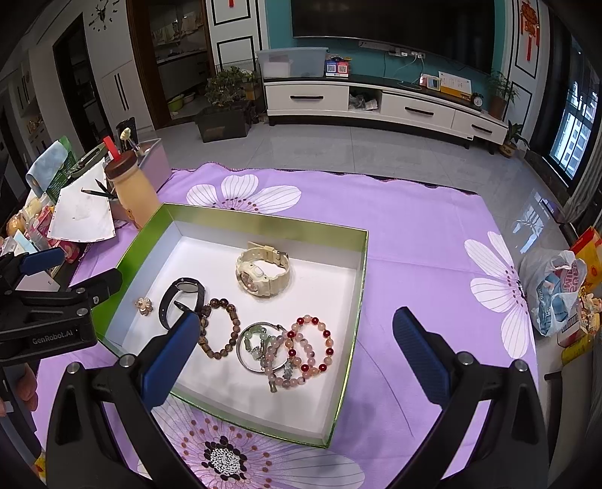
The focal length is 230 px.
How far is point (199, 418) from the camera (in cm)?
17.8
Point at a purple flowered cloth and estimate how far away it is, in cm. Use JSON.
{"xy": [440, 258], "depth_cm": 29.1}
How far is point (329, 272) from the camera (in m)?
0.287
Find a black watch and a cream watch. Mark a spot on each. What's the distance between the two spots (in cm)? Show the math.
Black watch: pixel (187, 284), depth ≈ 25.8 cm
Cream watch: pixel (251, 277), depth ≈ 24.5 cm
Difference across the image ≈ 8.7 cm
Depth difference = 25.8 - 24.5 = 1.3 cm
Total distance = sqrt(difference across the image^2 + depth difference^2) = sqrt(8.7^2 + 1.3^2) = 8.8 cm
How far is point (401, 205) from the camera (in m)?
0.364
